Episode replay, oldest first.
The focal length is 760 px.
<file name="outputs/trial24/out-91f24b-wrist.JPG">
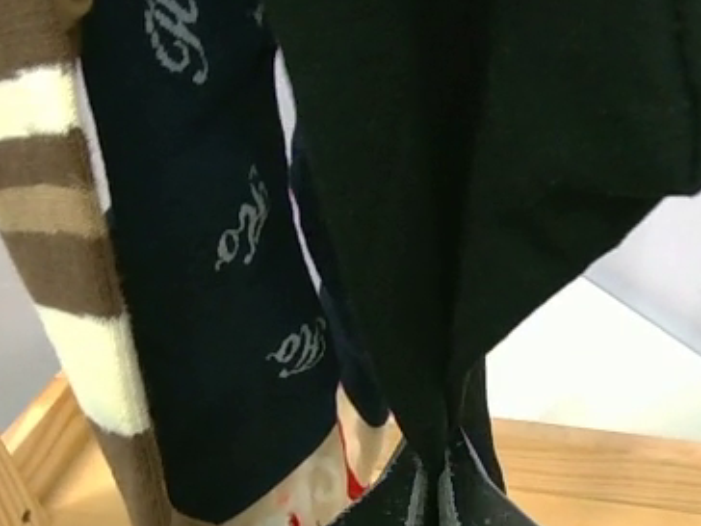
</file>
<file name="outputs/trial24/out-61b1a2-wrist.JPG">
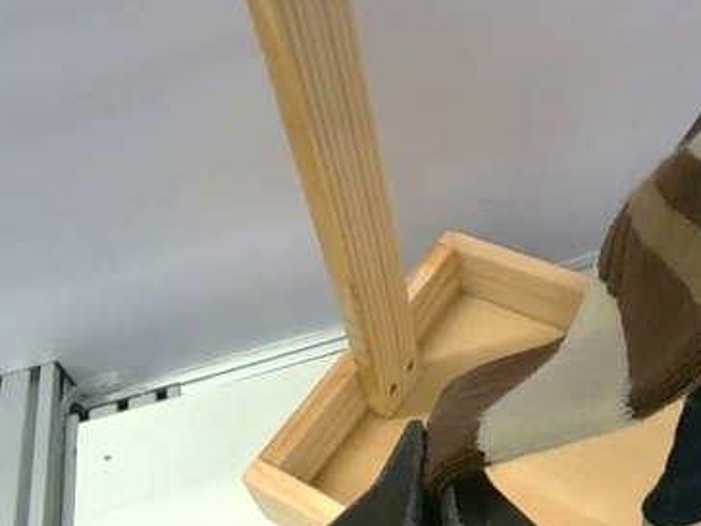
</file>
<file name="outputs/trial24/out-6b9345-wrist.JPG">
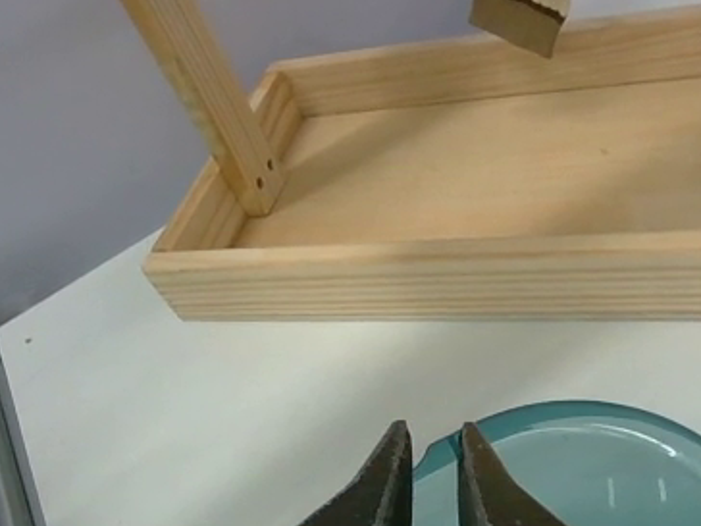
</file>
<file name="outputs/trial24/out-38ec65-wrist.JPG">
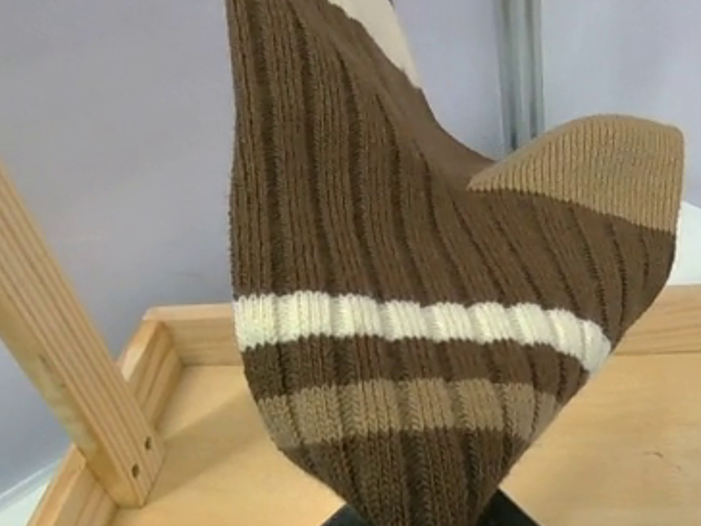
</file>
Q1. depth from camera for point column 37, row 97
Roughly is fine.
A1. Approximately 499 mm.

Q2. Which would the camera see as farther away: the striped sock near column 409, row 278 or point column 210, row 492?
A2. Point column 210, row 492.

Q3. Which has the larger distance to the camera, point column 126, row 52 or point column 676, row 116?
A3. Point column 676, row 116, by depth.

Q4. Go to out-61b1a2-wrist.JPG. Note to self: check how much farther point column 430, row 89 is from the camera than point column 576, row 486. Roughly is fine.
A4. Roughly 73 mm.

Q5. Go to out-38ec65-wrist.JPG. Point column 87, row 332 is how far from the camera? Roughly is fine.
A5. Depth: 434 mm.

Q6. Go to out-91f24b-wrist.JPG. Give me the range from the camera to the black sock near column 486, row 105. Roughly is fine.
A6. The black sock near column 486, row 105 sits about 103 mm away.

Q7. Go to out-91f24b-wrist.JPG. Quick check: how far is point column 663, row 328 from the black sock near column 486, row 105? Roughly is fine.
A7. Just about 539 mm.

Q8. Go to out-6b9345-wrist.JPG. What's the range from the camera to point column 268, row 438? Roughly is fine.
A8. The depth is 433 mm.

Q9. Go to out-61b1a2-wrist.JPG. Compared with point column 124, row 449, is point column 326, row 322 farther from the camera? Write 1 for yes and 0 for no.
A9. 1

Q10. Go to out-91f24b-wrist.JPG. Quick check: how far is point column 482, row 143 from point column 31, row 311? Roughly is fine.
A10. roughly 495 mm

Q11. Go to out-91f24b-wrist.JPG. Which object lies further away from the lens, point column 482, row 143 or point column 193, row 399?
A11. Probably point column 193, row 399.

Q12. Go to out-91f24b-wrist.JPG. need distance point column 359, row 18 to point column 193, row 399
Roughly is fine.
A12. Around 100 mm.

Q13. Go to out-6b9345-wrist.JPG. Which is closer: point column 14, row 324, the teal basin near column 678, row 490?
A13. Going with the teal basin near column 678, row 490.

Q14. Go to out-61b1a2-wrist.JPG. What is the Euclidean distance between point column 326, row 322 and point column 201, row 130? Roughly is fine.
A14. Close to 197 mm.

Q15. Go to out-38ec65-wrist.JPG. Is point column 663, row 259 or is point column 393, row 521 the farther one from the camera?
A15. Point column 663, row 259.

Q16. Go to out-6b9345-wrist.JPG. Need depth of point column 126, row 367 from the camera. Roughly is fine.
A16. I'd estimate 523 mm.

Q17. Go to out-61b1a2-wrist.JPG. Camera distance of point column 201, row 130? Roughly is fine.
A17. 504 mm or so.

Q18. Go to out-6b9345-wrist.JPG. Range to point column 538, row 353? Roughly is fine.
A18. It's about 406 mm away.

